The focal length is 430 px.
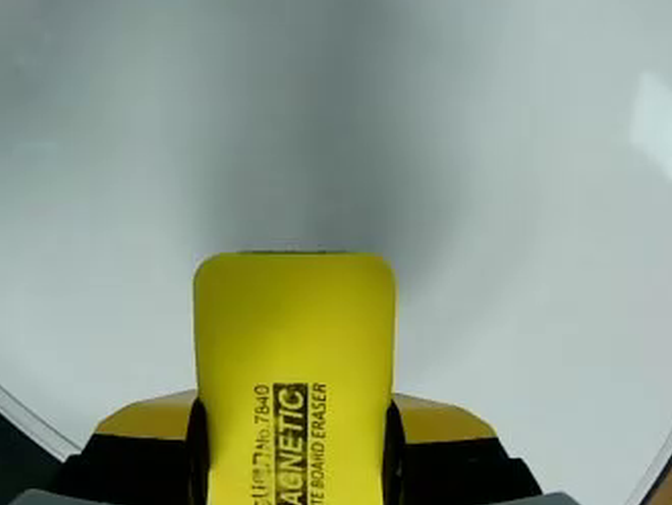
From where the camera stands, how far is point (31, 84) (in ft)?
0.55

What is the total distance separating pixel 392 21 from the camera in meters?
0.18

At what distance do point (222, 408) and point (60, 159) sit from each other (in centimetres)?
15.6

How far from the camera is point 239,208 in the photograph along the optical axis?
0.18m

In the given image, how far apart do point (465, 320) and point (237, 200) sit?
0.11 metres

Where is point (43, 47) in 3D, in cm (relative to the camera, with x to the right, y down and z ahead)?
(-15.2, -10.5, 16.8)

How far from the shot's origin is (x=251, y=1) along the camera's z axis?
0.17m

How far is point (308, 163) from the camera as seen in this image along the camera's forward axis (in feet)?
0.58

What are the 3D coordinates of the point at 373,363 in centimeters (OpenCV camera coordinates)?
(0.9, 2.5, 9.3)

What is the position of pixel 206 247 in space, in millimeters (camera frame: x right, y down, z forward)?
(-55, -2, 178)

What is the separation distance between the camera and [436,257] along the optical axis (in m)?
0.18

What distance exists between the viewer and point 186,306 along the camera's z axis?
17.9cm

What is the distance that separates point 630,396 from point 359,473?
194 mm

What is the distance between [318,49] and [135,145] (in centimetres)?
9.3

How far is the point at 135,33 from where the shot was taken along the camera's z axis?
170 millimetres

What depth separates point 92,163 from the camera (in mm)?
173

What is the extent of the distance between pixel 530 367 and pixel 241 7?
218 millimetres

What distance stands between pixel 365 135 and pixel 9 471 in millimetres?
281
